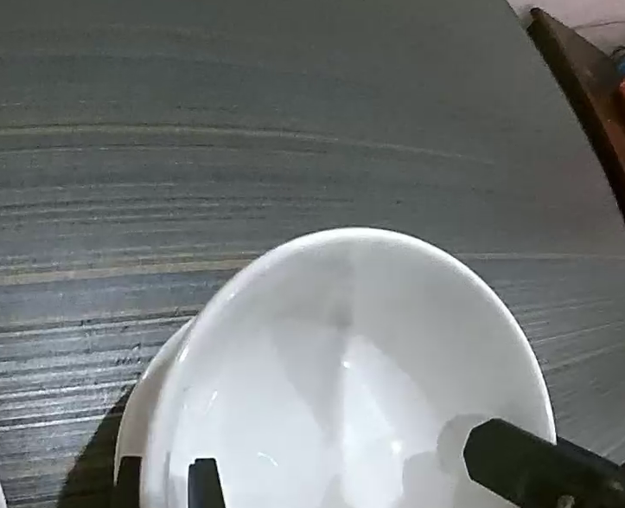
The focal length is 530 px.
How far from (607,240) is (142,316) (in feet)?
1.48

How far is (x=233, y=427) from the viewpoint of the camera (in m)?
0.14

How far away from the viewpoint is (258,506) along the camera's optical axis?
0.447 feet

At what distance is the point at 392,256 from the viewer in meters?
0.16

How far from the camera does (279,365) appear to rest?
0.482ft

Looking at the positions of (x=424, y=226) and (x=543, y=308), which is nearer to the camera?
(x=424, y=226)

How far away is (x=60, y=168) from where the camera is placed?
21.8 cm

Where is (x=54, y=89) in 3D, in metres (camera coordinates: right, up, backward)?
(-0.122, 0.086, -0.234)

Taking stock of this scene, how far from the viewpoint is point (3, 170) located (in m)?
0.20

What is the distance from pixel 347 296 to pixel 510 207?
0.902ft

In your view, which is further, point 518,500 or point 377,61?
point 377,61

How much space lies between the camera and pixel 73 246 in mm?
206

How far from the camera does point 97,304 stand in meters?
0.20

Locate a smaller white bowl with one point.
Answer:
(141,416)

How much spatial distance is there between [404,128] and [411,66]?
7.7 centimetres

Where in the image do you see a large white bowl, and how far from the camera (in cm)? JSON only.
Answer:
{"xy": [348, 425], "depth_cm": 16.0}

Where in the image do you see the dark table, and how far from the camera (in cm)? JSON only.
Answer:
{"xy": [90, 79], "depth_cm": 24.7}

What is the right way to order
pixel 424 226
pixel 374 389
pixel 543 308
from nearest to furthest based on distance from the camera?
1. pixel 374 389
2. pixel 424 226
3. pixel 543 308

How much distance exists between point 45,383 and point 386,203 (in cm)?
21.2

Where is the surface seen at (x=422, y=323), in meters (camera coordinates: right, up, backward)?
(0.036, -0.021, -0.167)
